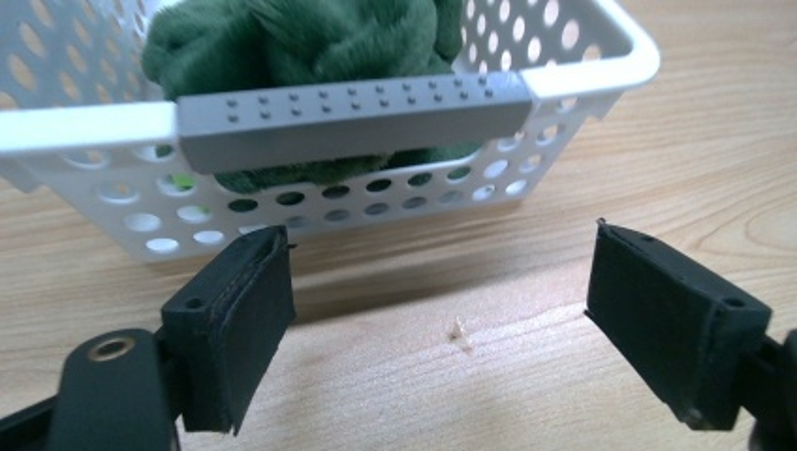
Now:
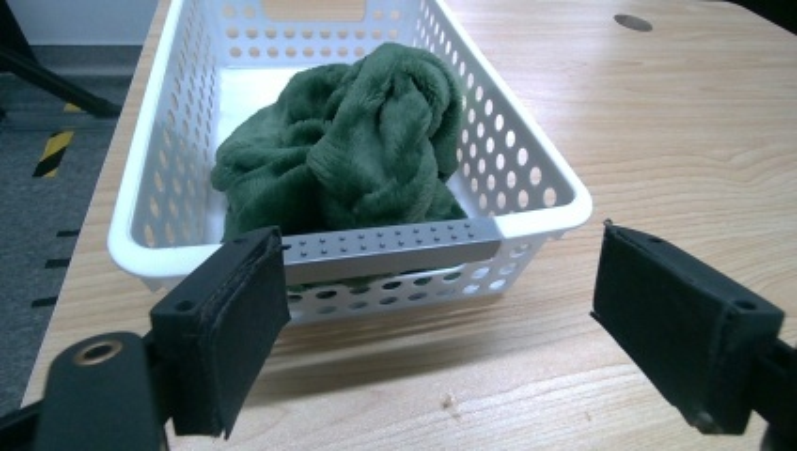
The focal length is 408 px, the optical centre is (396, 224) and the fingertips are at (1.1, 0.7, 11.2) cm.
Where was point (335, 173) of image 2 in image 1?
[285, 11]
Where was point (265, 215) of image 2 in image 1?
[198, 90]
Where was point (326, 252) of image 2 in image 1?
[269, 116]
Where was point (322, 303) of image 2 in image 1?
[286, 212]
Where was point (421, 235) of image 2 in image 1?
[415, 93]
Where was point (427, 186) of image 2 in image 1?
[422, 33]
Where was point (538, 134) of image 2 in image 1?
out of view
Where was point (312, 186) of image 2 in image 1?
[257, 40]
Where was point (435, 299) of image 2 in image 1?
[436, 208]
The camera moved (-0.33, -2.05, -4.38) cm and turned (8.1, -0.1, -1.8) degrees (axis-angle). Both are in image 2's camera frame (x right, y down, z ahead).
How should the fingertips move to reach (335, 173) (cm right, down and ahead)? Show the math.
In image 1: (285, 11)
Lens distortion: small
Corrected for the turn = (285, 11) rotated by (-8.1, 0.1, 1.8) degrees = (298, 77)
Parallax in y = 77 - 173 = -96 px
Pixels from centre = 77 - 224 = -147 px
Depth = (focal length * move down - pixels from centre * move ahead) / parallax = (408 * (-2.05) - (-147) * (-4.38)) / (-96) = (-836.4 - 643.86) / (-96) = -1480.26 / (-96) = 15.4 cm
Right of the camera = (x - centre x) * depth / focal length = (335 - 396) * 15.4 / 408 = -2.3 cm
Down from the camera = (y - centre y) * depth / focal length = (173 - 224) * 15.4 / 408 = -1.9 cm
Offset = (right, down, depth) - fingertips = (-2.3, -1.9, 15.4) - (1.1, 0.7, 11.2) = (-3.4, -2.6, 4.2) cm
Between the fingers? no
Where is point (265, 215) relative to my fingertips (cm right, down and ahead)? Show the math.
In image 1: (198, 90)
Lens distortion: small
Corrected for the turn = (198, 90) rotated by (-8.1, 0.1, 1.8) degrees = (209, 146)
Parallax in y = 146 - 215 = -69 px
Pixels from centre = 146 - 224 = -78 px
Depth = (focal length * move down - pixels from centre * move ahead) / parallax = (408 * (-2.05) - (-78) * (-4.38)) / (-69) = (-836.4 - 341.64) / (-69) = -1178.04 / (-69) = 17.1 cm
Right of the camera = (x - centre x) * depth / focal length = (265 - 396) * 17.1 / 408 = -5.5 cm
Down from the camera = (y - centre y) * depth / focal length = (215 - 224) * 17.1 / 408 = -0.4 cm
Offset = (right, down, depth) - fingertips = (-5.5, -0.4, 17.1) - (1.1, 0.7, 11.2) = (-6.6, -1.1, 5.9) cm
Between the fingers? no
